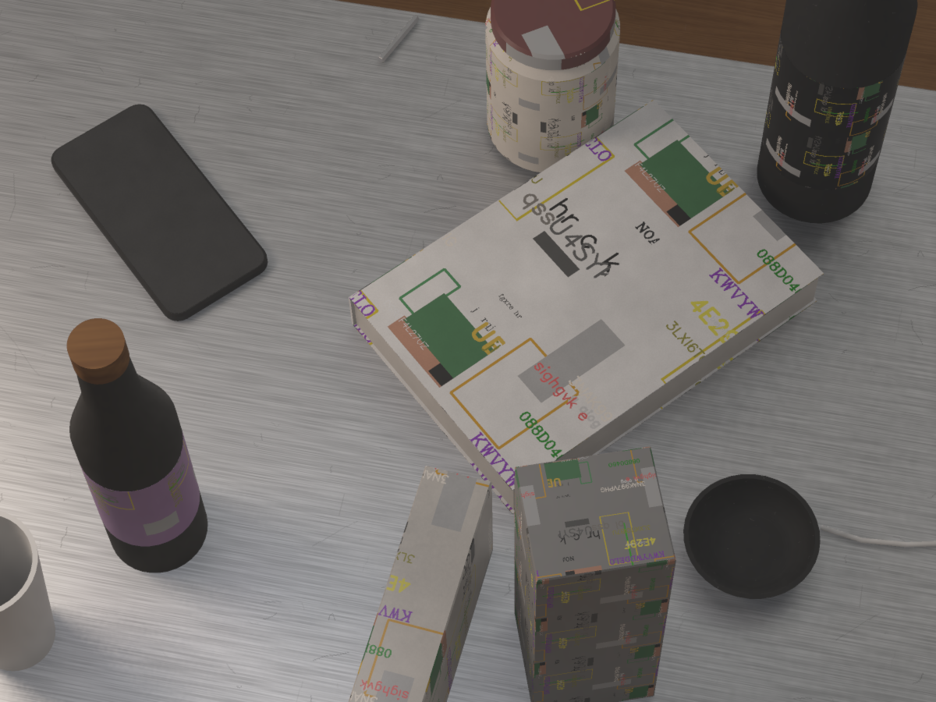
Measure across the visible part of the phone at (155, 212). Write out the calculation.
Physical span: about 7.8 cm
Endpoints: (112, 246), (204, 176)
Span in pixels = sqrt((204 - 112)^2 + (246 - 176)^2) = 116 px
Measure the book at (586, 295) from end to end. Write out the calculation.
Physical span: about 24.9 cm
Endpoints: (424, 410), (740, 188)
Span in pixels = sqrt((740 - 424)^2 + (410 - 188)^2) = 386 px
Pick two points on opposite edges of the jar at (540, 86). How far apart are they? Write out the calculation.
Physical span: about 8.2 cm
Endpoints: (487, 86), (615, 86)
Span in pixels = 615 - 487 = 128 px
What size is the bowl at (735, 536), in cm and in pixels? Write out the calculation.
Physical span: about 8.1 cm
Endpoints: (683, 536), (819, 536)
Span in pixels = 819 - 683 = 136 px
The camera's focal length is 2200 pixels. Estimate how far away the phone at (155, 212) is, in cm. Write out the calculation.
Distance from the camera = focal length * physical span / span in pixels = 2200 * 7.8 / 116 = 147.9 cm
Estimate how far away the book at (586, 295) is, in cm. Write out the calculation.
Distance from the camera = focal length * physical span / span in pixels = 2200 * 24.9 / 386 = 141.9 cm
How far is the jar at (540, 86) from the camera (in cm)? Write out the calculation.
Distance from the camera = focal length * physical span / span in pixels = 2200 * 8.2 / 128 = 140.9 cm
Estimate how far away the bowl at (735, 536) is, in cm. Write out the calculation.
Distance from the camera = focal length * physical span / span in pixels = 2200 * 8.1 / 136 = 131.0 cm
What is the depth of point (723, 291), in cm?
137.4
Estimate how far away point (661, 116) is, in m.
1.44
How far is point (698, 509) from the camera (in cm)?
132.3
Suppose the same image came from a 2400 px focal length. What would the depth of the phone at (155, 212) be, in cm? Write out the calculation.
Distance from the camera = focal length * physical span / span in pixels = 2400 * 7.8 / 116 = 161.4 cm
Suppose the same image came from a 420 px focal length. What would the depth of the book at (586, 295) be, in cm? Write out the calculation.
Distance from the camera = focal length * physical span / span in pixels = 420 * 24.9 / 386 = 27.1 cm
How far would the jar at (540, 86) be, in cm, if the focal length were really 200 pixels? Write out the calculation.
Distance from the camera = focal length * physical span / span in pixels = 200 * 8.2 / 128 = 12.8 cm
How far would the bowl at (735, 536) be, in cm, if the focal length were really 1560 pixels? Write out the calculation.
Distance from the camera = focal length * physical span / span in pixels = 1560 * 8.1 / 136 = 92.9 cm
